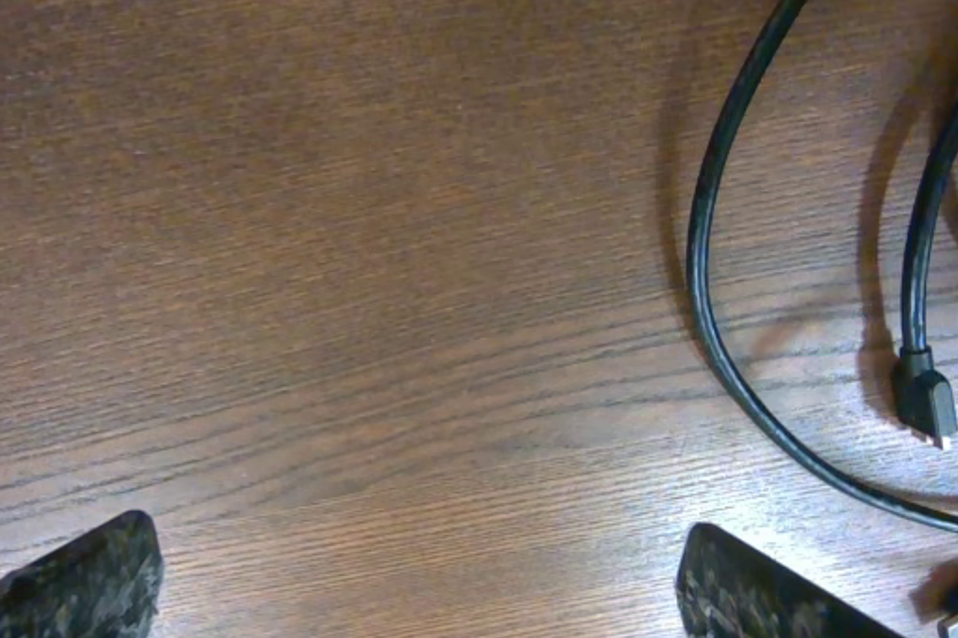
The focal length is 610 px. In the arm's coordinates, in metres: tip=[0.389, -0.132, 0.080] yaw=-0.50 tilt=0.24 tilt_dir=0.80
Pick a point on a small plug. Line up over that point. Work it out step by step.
Small plug: at (921, 383)
Where the gripper would land: (410, 383)
Offset right in the picture ~ 0.157 m
Offset up in the picture ~ -0.001 m
Picture right, in the arm's axes = (cos(yaw), sin(yaw)) = (cos(-0.50), sin(-0.50)) = (0.878, -0.479)
Picture up, in the arm's axes = (-sin(yaw), cos(yaw)) = (0.479, 0.878)
Move = offset right * picture right + offset up * picture up = 0.157 * (0.878, -0.479) + (-0.001) * (0.479, 0.878) = (0.137, -0.076) m
Target = tip + move = (0.389, -0.132) + (0.137, -0.076) = (0.526, -0.208) m
Length of the move = sqrt(0.137**2 + (-0.076)**2) = 0.157 m
Lined up before the move (within 0.02 m)? 0.157 >= 0.02, so no
